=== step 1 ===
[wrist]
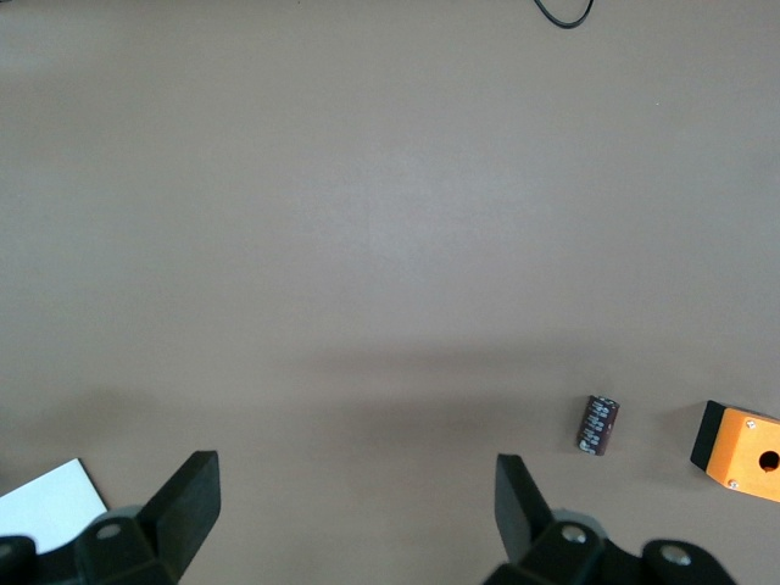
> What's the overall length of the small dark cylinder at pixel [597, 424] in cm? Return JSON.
{"answer_cm": 6.6}
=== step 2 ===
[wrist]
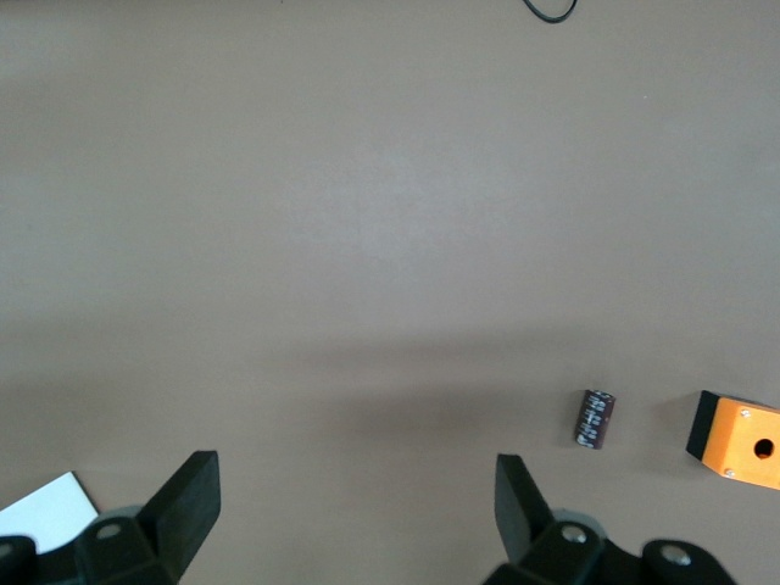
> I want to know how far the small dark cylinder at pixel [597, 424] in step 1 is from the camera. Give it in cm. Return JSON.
{"answer_cm": 52.4}
